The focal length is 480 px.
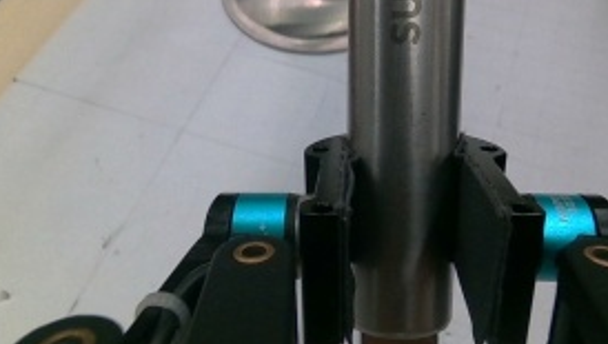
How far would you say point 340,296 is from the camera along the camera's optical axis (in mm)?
69

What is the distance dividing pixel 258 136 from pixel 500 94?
0.496 feet

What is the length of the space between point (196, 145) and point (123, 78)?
78 millimetres

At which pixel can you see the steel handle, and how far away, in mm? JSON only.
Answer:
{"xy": [404, 54], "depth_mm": 80}

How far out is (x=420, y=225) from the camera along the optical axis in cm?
8.0

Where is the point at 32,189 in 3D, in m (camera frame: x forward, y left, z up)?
(0.296, 0.156, -0.010)

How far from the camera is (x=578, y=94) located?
0.921ft

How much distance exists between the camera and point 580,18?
307 millimetres

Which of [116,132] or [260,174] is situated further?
[116,132]

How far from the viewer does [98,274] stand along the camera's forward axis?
0.266 metres

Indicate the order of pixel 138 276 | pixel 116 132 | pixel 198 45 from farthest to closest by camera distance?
pixel 198 45 → pixel 116 132 → pixel 138 276

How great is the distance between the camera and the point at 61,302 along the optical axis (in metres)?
0.261

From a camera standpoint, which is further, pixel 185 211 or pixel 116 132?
pixel 116 132

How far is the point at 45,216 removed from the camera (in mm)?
286

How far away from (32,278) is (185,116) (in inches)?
4.71

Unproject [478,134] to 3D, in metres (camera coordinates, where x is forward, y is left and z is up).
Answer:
(0.276, -0.104, 0.022)

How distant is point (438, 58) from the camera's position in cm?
8.0

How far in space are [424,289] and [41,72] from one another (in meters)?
0.336
